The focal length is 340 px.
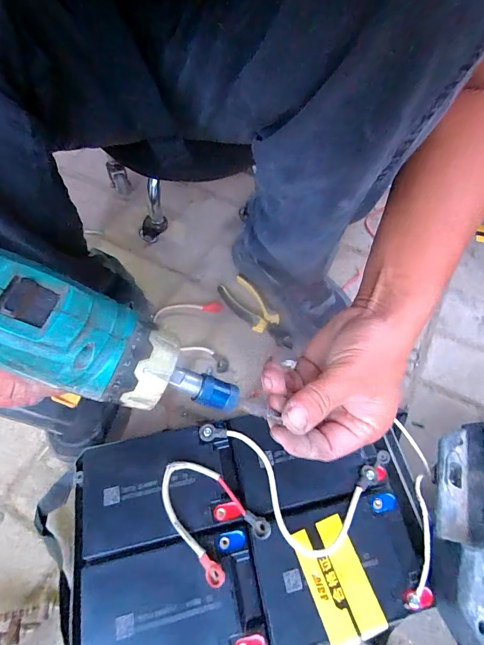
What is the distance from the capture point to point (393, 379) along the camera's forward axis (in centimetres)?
22.8

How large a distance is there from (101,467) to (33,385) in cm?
19.1

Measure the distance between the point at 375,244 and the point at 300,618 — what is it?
0.325 metres

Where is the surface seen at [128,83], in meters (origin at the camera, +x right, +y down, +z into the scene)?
(-0.098, -0.207, 0.295)

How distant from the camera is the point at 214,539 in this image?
0.315 meters

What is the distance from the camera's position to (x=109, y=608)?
288 millimetres

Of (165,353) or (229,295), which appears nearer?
(165,353)

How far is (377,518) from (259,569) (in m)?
0.122

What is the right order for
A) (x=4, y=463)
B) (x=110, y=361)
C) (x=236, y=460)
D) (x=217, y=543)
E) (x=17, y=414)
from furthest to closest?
(x=4, y=463)
(x=236, y=460)
(x=217, y=543)
(x=17, y=414)
(x=110, y=361)

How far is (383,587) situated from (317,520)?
74mm

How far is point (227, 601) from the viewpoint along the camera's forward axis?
294 millimetres

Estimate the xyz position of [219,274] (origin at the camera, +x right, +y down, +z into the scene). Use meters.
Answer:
(-0.039, -0.083, 0.592)

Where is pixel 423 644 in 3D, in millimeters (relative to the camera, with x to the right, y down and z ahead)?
(190, 338, 357)

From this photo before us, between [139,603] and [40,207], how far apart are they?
1.109 feet

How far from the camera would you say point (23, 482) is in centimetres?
43.2

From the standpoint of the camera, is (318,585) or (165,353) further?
(318,585)

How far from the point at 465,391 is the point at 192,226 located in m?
0.534

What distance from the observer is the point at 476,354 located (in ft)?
1.725

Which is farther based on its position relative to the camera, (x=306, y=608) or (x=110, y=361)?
(x=306, y=608)

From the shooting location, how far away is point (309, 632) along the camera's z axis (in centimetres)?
28.4

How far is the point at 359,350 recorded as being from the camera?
224 mm

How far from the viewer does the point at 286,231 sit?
1.163 ft

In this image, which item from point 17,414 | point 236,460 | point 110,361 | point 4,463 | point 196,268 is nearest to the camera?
point 110,361
